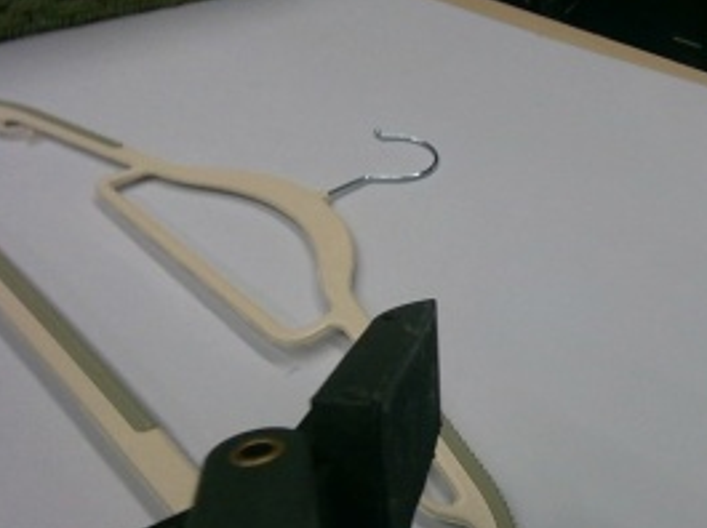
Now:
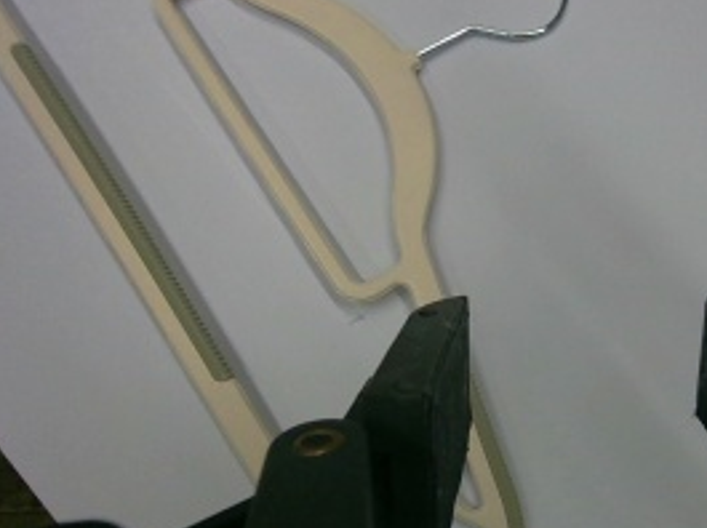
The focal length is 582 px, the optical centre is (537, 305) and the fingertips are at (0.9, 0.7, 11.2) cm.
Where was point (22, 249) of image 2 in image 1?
out of view
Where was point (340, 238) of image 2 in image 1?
[269, 309]
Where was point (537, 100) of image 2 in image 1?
[430, 209]
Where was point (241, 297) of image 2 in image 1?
[167, 364]
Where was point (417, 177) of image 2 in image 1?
[338, 259]
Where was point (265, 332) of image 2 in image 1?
[193, 387]
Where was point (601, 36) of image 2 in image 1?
[470, 173]
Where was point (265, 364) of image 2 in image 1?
[194, 416]
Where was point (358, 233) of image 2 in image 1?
[286, 305]
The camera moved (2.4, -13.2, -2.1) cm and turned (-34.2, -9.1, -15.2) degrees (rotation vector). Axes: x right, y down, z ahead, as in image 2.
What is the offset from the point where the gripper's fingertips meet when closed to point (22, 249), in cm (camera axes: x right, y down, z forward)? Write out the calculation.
Match in image 1: out of view, so can't triangulate
Depth by eye ≈ 21.0 cm
Right of the camera ≈ -18.8 cm
Down from the camera ≈ -2.1 cm
Offset = (right, down, depth) − fingertips = (-18.8, -2.1, 21.0) − (0.9, 0.7, 11.2) = (-19.7, -2.8, 9.8) cm
Would closing now pinch that exact spot? no
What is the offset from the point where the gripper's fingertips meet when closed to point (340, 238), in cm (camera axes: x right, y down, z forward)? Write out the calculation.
Match in image 1: (269, 309)
Lens distortion: small
Corrected for the turn = (269, 309) rotated by (34.2, 9.1, 15.2) degrees = (389, -146)
Disparity in y = -146 − 238 = -384 px
Pixels from centre = -146 − 305 = -451 px
Depth = (focal length × move down − pixels from centre × move ahead) / disparity = (582 × (-13.2) − (-451) × (-2.1)) / (-384) = (-7682.4 − 947.1) / (-384) = -8629.5 / (-384) = 22.5 cm
Right of the camera = (x − centre x) × depth / focal length = (340 − 537) × 22.5 / 582 = -7.6 cm
Down from the camera = (y − centre y) × depth / focal length = (238 − 305) × 22.5 / 582 = -2.6 cm
Offset = (right, down, depth) − fingertips = (-7.6, -2.6, 22.5) − (0.9, 0.7, 11.2) = (-8.5, -3.3, 11.3) cm
Would closing now pinch that exact spot? no
